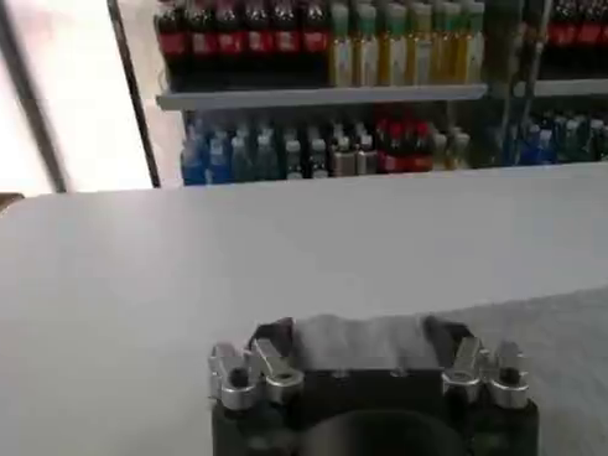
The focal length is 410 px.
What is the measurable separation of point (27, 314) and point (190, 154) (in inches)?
39.15

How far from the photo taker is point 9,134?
1.803 meters

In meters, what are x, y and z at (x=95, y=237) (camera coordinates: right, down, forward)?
(-0.163, 0.007, 0.334)

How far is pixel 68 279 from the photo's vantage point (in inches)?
11.28

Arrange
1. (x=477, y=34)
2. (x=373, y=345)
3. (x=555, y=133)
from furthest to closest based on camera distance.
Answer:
1. (x=555, y=133)
2. (x=477, y=34)
3. (x=373, y=345)

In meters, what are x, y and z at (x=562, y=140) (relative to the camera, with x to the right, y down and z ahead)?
(0.798, -0.270, 1.196)

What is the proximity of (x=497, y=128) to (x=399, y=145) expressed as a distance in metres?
0.274

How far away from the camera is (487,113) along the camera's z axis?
3.736 ft

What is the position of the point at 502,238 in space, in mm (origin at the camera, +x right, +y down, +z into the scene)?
(153, 8, 303)

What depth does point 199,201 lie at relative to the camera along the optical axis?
1.260 ft

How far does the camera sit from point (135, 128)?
1801 millimetres

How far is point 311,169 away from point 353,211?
2.926ft

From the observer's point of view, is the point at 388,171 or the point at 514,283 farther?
the point at 388,171

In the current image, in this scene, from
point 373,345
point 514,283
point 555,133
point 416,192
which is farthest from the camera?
point 555,133

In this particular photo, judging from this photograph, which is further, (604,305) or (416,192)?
(416,192)

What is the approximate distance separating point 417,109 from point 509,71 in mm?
366

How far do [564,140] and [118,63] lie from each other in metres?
1.649

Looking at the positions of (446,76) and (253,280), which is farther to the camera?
(446,76)

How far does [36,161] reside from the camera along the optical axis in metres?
1.858

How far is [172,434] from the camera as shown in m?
0.182

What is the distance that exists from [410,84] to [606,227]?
90.7 centimetres

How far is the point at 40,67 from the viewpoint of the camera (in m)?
1.676

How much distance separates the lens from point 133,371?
214 millimetres
